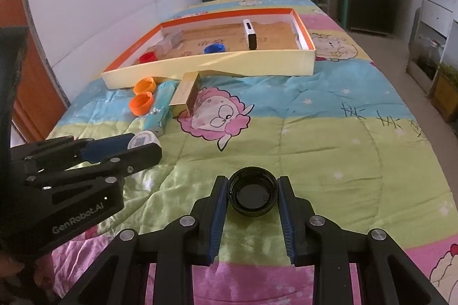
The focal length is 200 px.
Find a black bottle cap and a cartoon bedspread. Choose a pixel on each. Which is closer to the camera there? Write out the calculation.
Black bottle cap: at (251, 188), depth: about 12.0 cm
Cartoon bedspread: at (337, 130), depth: about 16.6 cm
Comparison: 12.0 < 16.6
Closer to the camera: black bottle cap
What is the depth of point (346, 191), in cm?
12.6
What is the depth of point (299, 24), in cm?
29.6
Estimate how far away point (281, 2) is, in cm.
58.1
